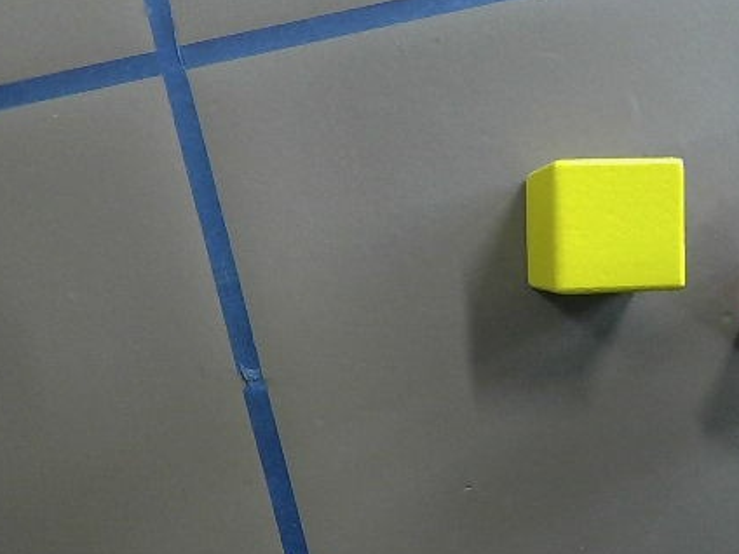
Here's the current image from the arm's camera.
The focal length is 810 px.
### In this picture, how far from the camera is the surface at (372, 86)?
Estimated at 343 mm.

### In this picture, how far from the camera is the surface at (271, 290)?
Estimated at 341 mm.

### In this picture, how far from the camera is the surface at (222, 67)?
Estimated at 341 mm.

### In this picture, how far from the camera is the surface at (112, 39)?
Estimated at 339 mm.

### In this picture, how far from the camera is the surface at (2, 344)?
Estimated at 338 mm.

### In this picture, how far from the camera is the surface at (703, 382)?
Estimated at 347 mm.

